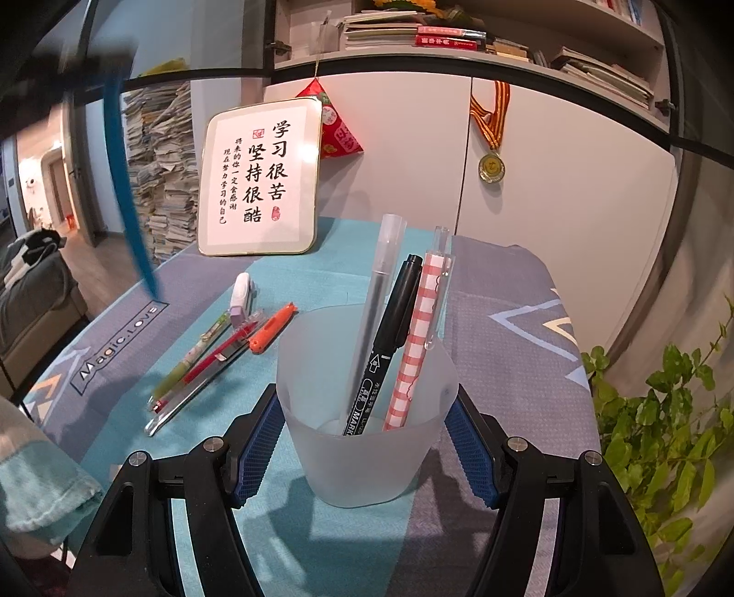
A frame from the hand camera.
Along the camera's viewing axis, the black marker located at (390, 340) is 12 centimeters out.
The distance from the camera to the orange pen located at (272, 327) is 25 centimeters.
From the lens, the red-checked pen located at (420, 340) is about 12 centimeters away.
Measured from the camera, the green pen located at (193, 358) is 22 centimeters away.
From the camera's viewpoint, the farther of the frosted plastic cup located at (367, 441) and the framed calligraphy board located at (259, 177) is the framed calligraphy board.
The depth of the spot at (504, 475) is 6 centimeters.
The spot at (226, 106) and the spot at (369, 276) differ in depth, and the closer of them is the spot at (369, 276).
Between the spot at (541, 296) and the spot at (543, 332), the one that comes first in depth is the spot at (543, 332).
